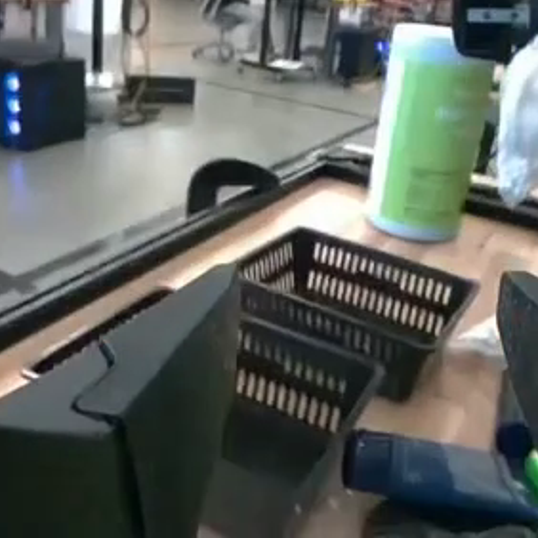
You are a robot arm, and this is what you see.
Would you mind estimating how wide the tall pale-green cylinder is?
102 millimeters.
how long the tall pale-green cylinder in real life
221 millimeters.
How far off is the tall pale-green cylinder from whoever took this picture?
606 millimeters.
